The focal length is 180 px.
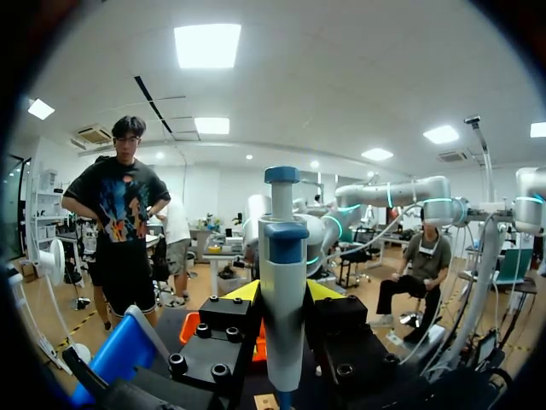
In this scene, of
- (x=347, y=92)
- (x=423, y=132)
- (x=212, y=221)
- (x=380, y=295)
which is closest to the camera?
(x=380, y=295)

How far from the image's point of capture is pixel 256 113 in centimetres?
244.4

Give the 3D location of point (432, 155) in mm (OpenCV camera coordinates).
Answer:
(3705, -1423, 3136)

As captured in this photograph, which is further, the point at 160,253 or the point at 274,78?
the point at 160,253

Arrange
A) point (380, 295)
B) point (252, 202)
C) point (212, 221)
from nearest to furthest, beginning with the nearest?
point (252, 202)
point (380, 295)
point (212, 221)

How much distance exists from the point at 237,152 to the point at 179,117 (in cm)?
185.9

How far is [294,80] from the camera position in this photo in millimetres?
1655

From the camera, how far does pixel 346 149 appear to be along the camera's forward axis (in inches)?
153.84

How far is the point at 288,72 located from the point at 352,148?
2721mm

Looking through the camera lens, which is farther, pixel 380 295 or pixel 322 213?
pixel 322 213

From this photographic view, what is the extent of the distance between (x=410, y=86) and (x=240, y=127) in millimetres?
2779

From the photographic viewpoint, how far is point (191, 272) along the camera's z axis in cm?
289.8

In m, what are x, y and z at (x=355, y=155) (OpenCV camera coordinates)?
(1.913, -1.496, 4.253)

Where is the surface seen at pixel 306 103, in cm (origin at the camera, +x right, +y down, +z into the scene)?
(34.9, -151.3, 215.1)

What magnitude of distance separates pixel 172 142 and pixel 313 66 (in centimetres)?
315.3

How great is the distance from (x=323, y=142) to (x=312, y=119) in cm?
107.5

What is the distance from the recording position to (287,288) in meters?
0.09

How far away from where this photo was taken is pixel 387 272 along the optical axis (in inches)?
121.93

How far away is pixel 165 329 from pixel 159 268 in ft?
5.66

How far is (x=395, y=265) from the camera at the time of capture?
3543 mm

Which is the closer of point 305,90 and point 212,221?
point 305,90

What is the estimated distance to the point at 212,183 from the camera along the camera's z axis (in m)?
4.88

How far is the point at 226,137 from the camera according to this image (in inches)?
131.45
